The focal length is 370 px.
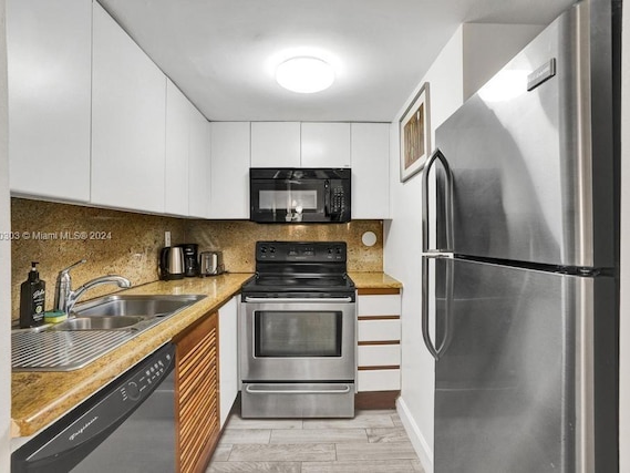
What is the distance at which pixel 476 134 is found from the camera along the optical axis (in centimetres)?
100

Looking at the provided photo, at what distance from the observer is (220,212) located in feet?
9.66

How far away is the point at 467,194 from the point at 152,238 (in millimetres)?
2244

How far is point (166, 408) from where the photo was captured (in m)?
1.34

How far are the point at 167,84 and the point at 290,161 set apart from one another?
1.07m

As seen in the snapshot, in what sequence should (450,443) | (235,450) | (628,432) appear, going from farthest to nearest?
(235,450) > (450,443) > (628,432)

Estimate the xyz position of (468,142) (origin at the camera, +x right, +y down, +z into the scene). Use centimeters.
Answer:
(44, -27, 105)

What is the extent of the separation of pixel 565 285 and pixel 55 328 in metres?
1.71

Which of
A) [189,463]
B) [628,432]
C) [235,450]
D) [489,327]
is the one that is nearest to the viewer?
[628,432]

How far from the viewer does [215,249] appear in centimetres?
324

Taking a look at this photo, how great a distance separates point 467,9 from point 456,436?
160cm

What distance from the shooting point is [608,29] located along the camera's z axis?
24.2 inches

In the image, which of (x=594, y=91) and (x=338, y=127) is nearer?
(x=594, y=91)

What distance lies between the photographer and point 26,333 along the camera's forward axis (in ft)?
4.44

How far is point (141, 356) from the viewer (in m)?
1.14

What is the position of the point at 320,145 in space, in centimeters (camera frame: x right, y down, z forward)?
(5, -72, 290)

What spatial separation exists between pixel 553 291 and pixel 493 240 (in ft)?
0.80

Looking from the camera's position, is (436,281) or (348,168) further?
(348,168)

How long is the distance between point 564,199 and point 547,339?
27 cm

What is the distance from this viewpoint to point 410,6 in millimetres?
1444

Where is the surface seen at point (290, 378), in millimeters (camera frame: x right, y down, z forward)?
(-163, 958, 2475)

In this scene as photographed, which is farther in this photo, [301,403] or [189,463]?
[301,403]

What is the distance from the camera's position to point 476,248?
1.00 m
